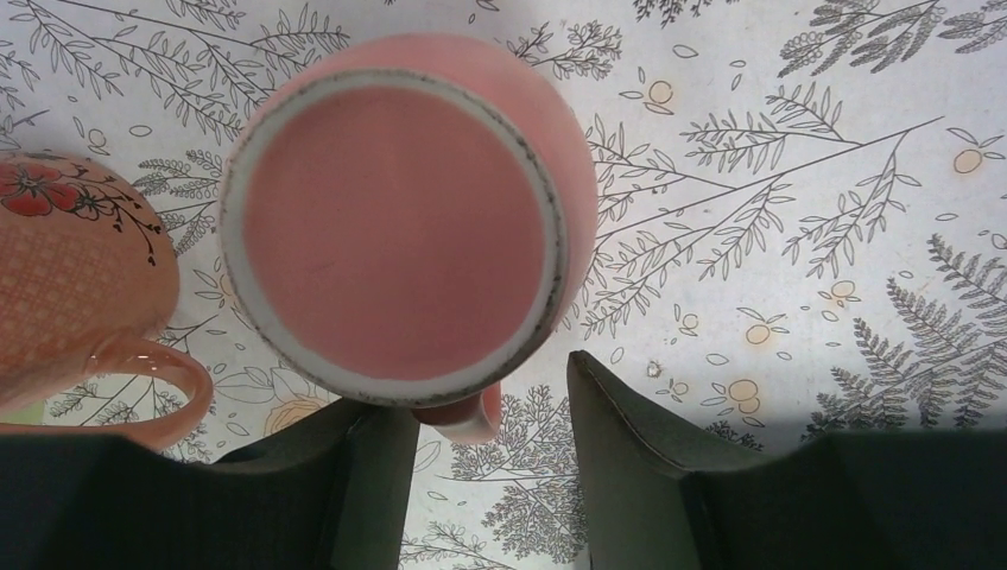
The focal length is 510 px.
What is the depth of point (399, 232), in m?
0.084
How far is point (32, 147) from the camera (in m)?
0.181
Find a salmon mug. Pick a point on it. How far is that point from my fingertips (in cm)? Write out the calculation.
Where the fingertips would meet: at (498, 354), depth ≈ 14.9 cm
Salmon mug: at (410, 192), depth ≈ 8.2 cm
Forward = object depth - fingertip depth = 8.2 - 14.9 = -6.7 cm
Right of the fingertips ≈ -1.3 cm
Down from the fingertips ≈ -3.4 cm
Total distance = √(forward² + right² + down²) = √((-6.7)² + (-1.3)² + (-3.4)²) = 7.6 cm
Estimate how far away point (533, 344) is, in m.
0.087
